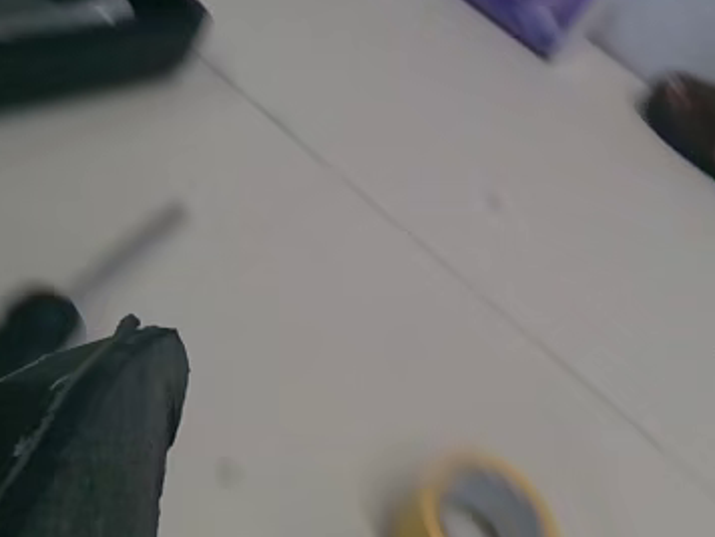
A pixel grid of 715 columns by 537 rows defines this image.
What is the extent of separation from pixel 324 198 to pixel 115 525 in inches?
10.12

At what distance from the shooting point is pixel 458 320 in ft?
1.008

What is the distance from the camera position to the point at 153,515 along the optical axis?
9.1 centimetres

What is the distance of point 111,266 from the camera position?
0.242m

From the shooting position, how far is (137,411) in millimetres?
85

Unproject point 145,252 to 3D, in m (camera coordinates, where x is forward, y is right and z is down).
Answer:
(0.254, -0.066, -0.005)

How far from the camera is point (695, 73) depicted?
2.009 feet

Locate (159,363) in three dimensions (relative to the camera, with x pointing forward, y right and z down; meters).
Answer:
(0.093, -0.023, 0.011)

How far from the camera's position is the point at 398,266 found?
317mm

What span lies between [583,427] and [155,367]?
0.757 feet

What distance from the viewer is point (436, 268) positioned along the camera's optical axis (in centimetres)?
32.7

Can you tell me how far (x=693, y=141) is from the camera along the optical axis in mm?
552

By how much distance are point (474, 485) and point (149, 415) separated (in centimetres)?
15.2

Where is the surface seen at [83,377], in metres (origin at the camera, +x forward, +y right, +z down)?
(0.076, -0.026, 0.010)

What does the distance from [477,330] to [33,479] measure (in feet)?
0.840

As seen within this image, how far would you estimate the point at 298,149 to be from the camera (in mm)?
346
